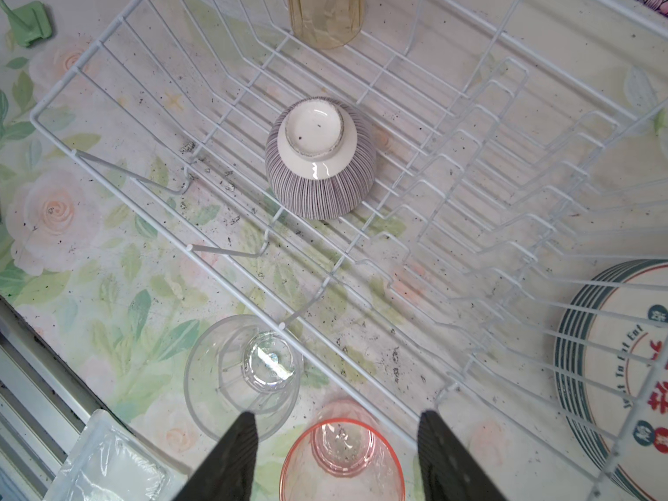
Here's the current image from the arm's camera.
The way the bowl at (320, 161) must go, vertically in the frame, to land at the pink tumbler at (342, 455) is down.
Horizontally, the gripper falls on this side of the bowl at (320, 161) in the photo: right
